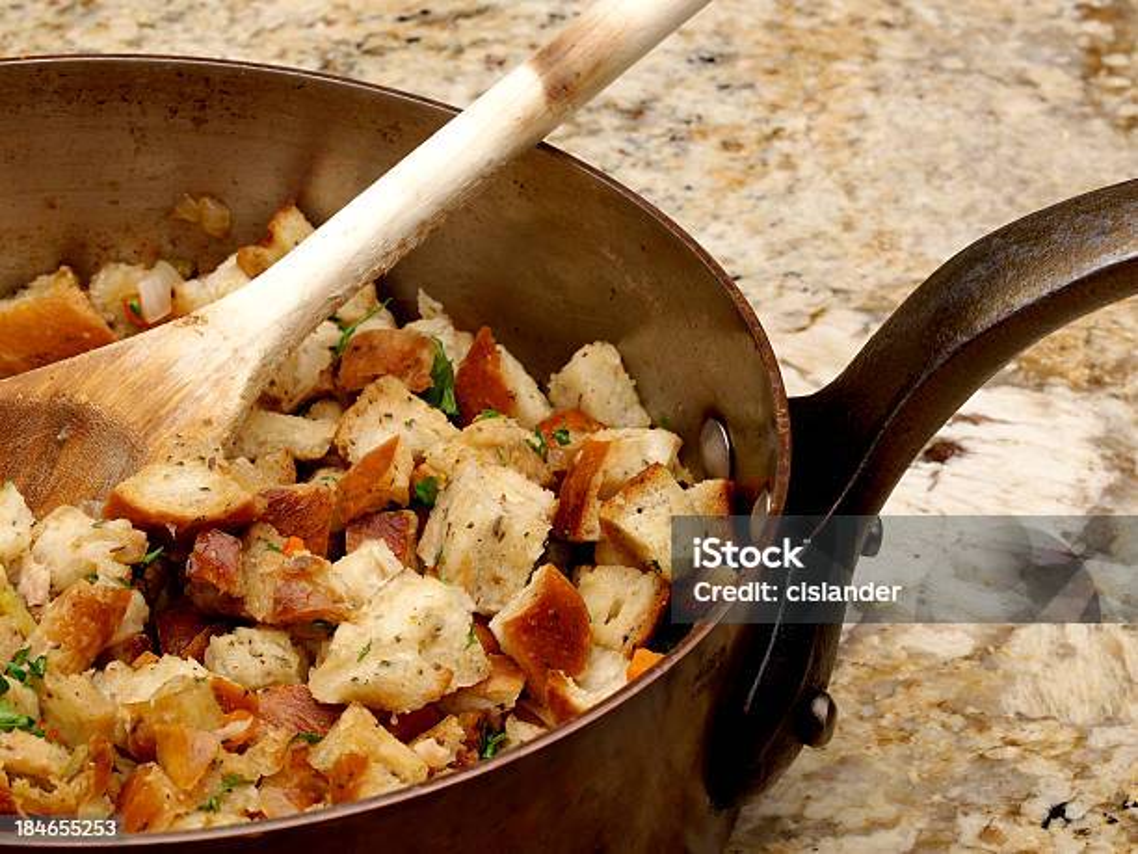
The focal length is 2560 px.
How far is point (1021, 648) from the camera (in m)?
0.481
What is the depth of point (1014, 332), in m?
0.381
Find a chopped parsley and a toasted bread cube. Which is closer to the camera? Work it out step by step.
Chopped parsley: pixel (441, 384), depth ~ 47.4 cm
Toasted bread cube: pixel (402, 648), depth ~ 40.3 cm
Comparison: 40.3 < 47.4
Closer: toasted bread cube
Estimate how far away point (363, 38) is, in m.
0.630
